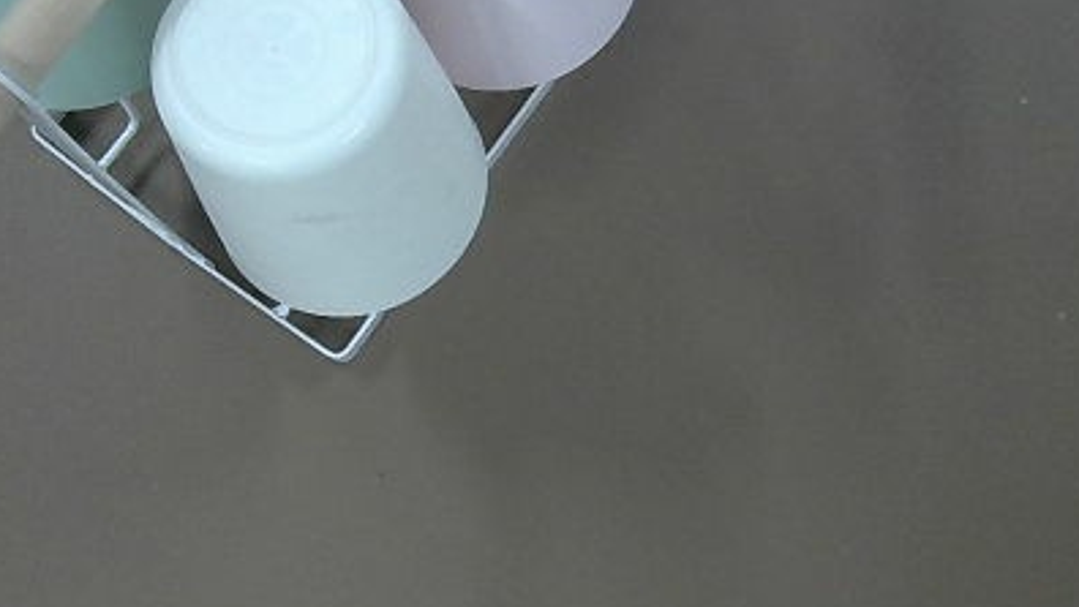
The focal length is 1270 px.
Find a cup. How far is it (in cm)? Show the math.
Position in the image: (328, 140)
Endpoints: (200, 192), (435, 59)
Apparent size = √((435 - 200)² + (192 - 59)²) = 270 px
True size ≈ 6.0 cm
Distance = focal length · true size / apparent size = 1270 · 6.0 / 270 = 28.2 cm
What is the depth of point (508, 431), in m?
0.420
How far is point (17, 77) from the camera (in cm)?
25.4
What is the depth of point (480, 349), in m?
0.423
